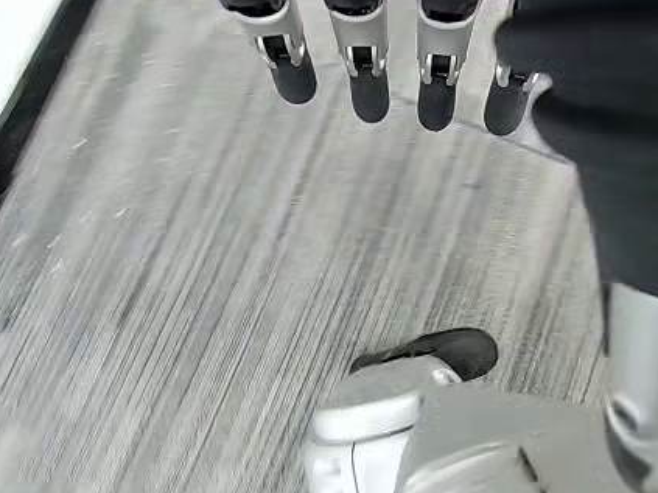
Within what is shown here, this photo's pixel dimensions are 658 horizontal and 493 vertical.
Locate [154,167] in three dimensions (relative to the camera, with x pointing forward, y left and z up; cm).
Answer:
(65.1, 21.3, 9.9)

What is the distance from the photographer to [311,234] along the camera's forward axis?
0.623 meters

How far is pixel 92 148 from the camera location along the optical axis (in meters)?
0.660

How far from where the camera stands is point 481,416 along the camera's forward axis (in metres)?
0.184

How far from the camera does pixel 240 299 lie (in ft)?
2.038

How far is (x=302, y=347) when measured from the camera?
1.994ft

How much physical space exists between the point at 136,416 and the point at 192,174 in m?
0.293

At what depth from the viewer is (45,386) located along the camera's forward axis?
62.8cm

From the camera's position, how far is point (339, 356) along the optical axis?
0.602 meters

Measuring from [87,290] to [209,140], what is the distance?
230 millimetres

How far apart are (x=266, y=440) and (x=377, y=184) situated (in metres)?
0.338

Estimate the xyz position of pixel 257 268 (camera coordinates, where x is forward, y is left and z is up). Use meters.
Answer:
(0.624, 0.085, -0.027)

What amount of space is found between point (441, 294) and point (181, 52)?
459 millimetres

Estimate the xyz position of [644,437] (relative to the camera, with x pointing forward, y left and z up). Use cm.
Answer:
(6.4, -4.4, -2.7)

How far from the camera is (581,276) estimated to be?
592 millimetres

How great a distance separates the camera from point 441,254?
0.607 meters

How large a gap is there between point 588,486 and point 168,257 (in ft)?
1.903

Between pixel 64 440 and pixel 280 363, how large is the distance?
255 mm
